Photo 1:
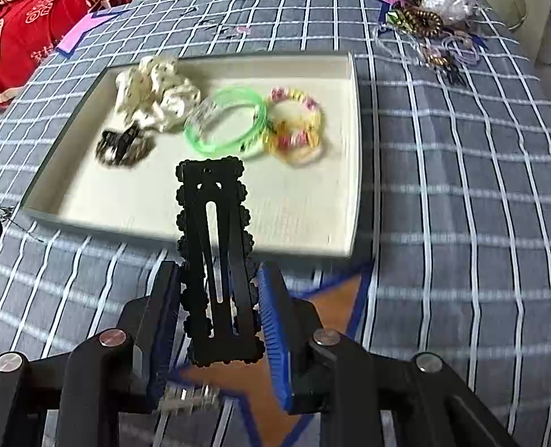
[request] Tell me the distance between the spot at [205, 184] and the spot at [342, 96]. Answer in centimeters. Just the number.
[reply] 23.6
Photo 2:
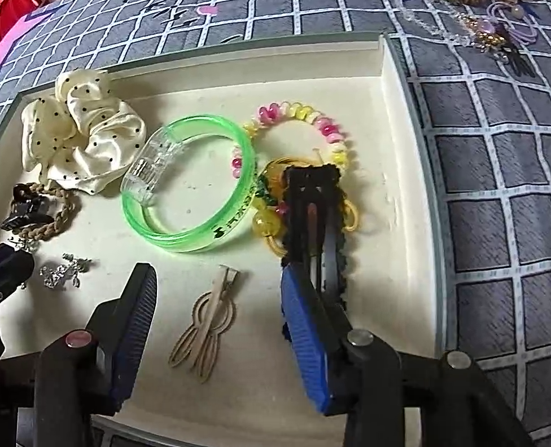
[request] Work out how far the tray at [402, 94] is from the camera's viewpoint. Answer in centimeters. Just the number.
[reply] 16.0
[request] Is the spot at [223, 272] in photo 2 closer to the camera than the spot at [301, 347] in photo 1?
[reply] No.
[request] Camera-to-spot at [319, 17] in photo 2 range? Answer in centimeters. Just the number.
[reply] 24.2
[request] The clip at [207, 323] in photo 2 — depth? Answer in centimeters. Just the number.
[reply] 15.8
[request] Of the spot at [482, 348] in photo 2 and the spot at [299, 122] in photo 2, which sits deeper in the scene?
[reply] spot at [299, 122] in photo 2
